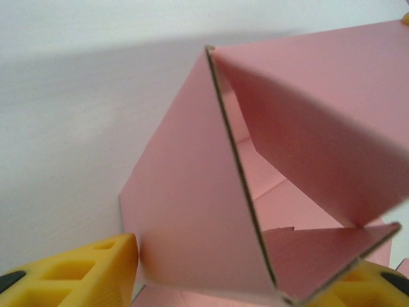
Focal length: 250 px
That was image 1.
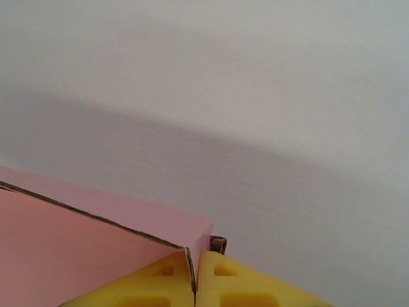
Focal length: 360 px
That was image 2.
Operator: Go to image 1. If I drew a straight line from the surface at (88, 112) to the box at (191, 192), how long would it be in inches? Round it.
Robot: 4in
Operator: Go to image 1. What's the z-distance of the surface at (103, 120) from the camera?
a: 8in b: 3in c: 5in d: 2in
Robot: c: 5in
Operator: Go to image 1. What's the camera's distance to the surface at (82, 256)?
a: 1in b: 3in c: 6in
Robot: b: 3in
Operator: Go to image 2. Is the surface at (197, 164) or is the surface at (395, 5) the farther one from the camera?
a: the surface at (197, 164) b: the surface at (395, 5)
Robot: b: the surface at (395, 5)
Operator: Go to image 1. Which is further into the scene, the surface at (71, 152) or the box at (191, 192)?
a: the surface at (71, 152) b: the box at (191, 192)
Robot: a: the surface at (71, 152)
